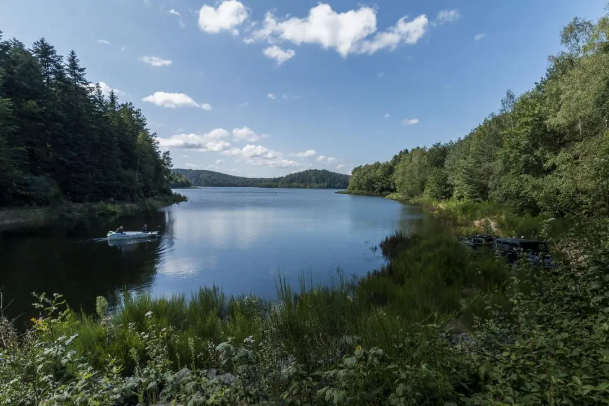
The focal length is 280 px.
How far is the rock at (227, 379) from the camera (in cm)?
429.7
